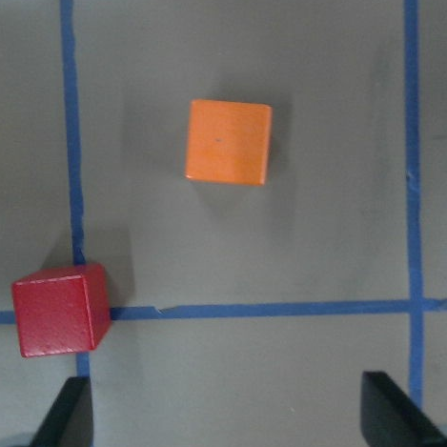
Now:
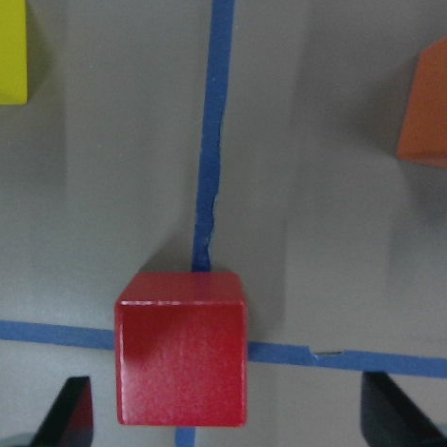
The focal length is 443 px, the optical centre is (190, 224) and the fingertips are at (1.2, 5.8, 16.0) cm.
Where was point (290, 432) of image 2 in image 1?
[149, 362]
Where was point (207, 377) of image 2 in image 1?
[68, 321]
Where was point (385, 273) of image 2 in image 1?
[195, 253]
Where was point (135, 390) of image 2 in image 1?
[26, 333]
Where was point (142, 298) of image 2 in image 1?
[27, 280]
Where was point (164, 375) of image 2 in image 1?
[42, 323]
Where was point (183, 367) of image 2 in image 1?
[53, 316]
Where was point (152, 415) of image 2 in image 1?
[37, 347]
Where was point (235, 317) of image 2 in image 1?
[80, 284]
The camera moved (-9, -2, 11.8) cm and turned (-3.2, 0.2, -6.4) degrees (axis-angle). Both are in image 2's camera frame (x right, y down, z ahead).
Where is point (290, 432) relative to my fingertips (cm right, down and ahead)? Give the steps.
Match in image 1: (149, 362)
Lens distortion: small
With the camera's turn undone = (149, 362) rotated by (3.2, -0.2, 6.4) degrees = (135, 330)
Shift in x = 135 - 290 = -155 px
Pixels from centre = 135 - 190 = -55 px
Depth = (focal length * move right - pixels from centre * move ahead) / shift = (443 * (-9) - (-55) * 11.8) / (-155) = (-3987 - (-649)) / (-155) = -3338 / (-155) = 21.5 cm
Right of the camera = (x - centre x) * depth / focal length = (290 - 190) * 21.5 / 443 = 4.9 cm
Down from the camera = (y - centre y) * depth / focal length = (432 - 224) * 21.5 / 443 = 10.1 cm
From the fingertips = (right, down, depth) - fingertips = (4.9, 10.1, 21.5) - (1.2, 5.8, 16.0) = (3.7, 4.3, 5.5) cm
Between the fingers? no
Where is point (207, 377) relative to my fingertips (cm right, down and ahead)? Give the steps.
Match in image 1: (68, 321)
Lens distortion: small
With the camera's turn undone = (68, 321) rotated by (3.2, -0.2, 6.4) degrees = (59, 281)
Shift in x = 59 - 207 = -148 px
Pixels from centre = 59 - 190 = -131 px
Depth = (focal length * move right - pixels from centre * move ahead) / shift = (443 * (-9) - (-131) * 11.8) / (-148) = (-3987 - (-1545.8)) / (-148) = -2441.2 / (-148) = 16.5 cm
Right of the camera = (x - centre x) * depth / focal length = (207 - 190) * 16.5 / 443 = 0.6 cm
Down from the camera = (y - centre y) * depth / focal length = (377 - 224) * 16.5 / 443 = 5.7 cm
From the fingertips = (right, down, depth) - fingertips = (0.6, 5.7, 16.5) - (1.2, 5.8, 16.0) = (-0.6, -0.1, 0.5) cm
Between the fingers? yes
